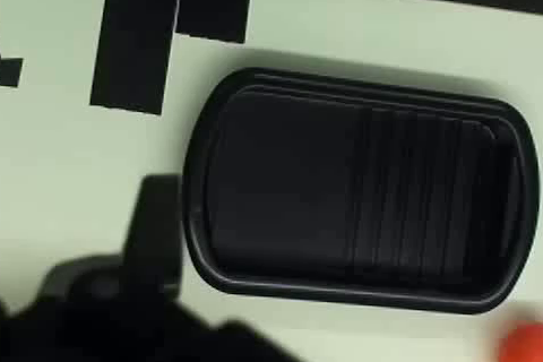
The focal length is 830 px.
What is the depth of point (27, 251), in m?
0.571
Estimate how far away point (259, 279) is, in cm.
56.7
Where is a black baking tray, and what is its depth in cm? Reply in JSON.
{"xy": [359, 182], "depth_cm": 60.2}
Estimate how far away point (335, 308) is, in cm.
60.1
